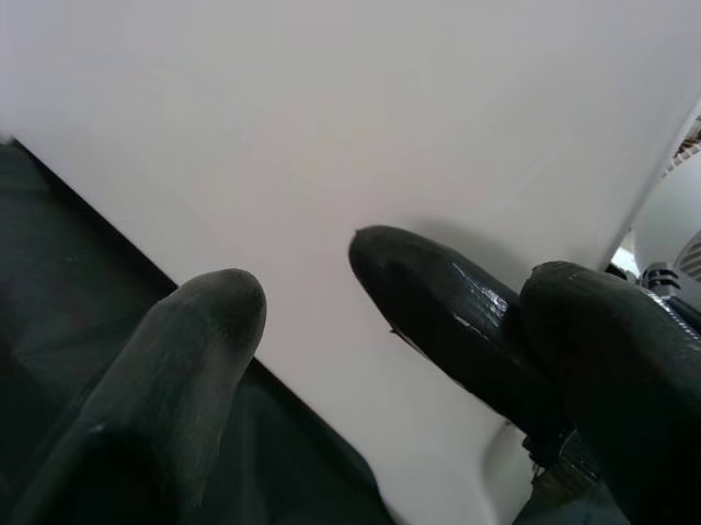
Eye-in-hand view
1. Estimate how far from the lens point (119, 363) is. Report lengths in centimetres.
6.1 cm
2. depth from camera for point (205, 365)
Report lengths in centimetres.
6.7 cm
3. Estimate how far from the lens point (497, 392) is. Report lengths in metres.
0.099 m
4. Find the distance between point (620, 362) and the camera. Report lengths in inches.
2.7 in
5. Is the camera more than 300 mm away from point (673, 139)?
no
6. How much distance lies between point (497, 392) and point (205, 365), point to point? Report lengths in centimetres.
6.4 cm
